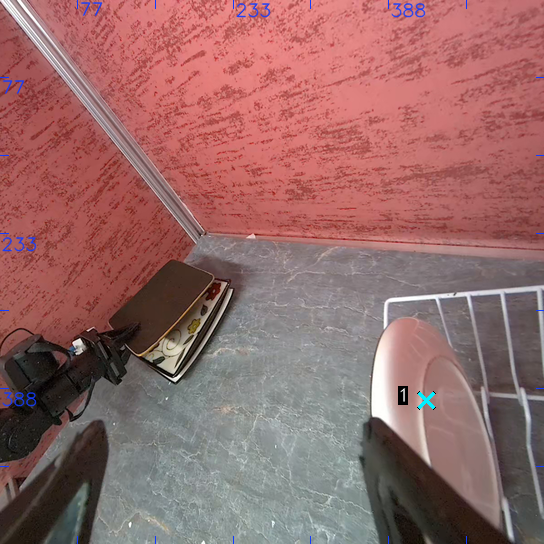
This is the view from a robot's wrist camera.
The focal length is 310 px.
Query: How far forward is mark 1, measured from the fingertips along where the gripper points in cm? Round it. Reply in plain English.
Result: Approx. 9 centimetres.
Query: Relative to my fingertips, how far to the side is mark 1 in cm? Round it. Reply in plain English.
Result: Approximately 14 centimetres to the right.
